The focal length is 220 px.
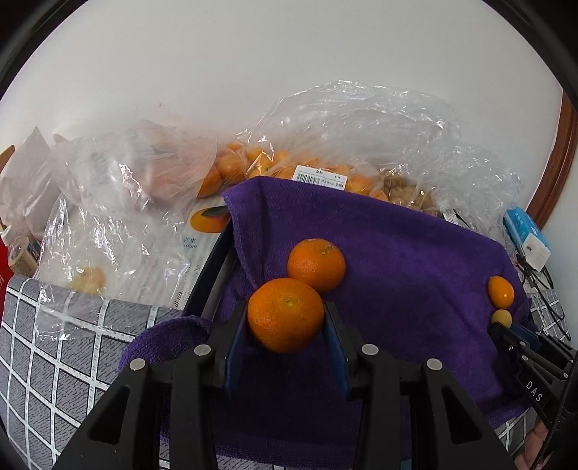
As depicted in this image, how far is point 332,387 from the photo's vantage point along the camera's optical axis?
112 mm

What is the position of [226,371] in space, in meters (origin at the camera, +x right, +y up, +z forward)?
(-0.021, -0.042, 0.068)

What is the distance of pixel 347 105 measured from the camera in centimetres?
20.8

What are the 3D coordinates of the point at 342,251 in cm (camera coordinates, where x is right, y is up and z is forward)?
(5.0, 0.0, 19.1)

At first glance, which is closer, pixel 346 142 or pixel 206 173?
pixel 206 173

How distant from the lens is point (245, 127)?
0.284 m

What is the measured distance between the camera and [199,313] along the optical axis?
115 mm

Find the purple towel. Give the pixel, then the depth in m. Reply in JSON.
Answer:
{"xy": [415, 260], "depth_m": 0.193}

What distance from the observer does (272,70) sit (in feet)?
0.737

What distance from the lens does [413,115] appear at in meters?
0.180

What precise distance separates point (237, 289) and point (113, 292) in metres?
0.101

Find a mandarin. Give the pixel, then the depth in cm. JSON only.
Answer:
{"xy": [285, 313], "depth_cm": 9.8}

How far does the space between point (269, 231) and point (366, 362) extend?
13.9cm

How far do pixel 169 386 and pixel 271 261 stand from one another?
124mm

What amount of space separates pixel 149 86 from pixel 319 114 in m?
0.266

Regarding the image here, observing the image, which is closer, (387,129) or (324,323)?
(324,323)

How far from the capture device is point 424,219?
0.646ft

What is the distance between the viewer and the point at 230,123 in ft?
0.914
